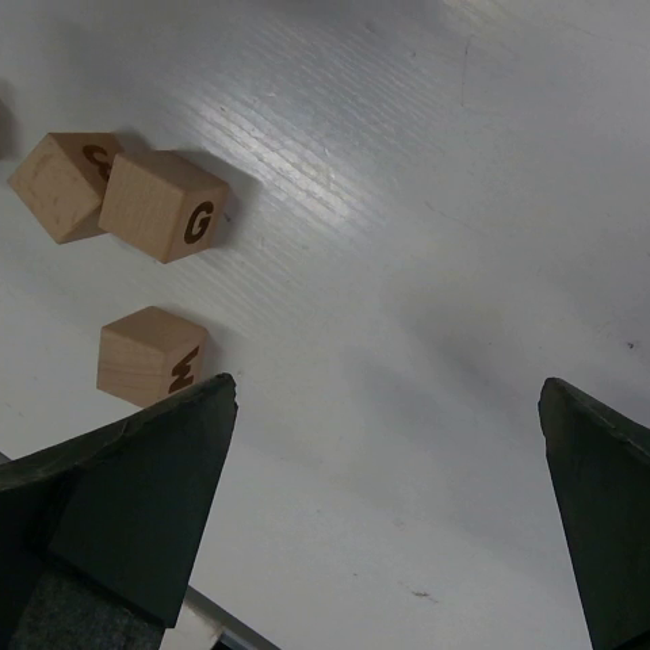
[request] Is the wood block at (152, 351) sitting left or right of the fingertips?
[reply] Left.
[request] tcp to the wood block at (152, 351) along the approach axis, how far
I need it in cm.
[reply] 4.2 centimeters.
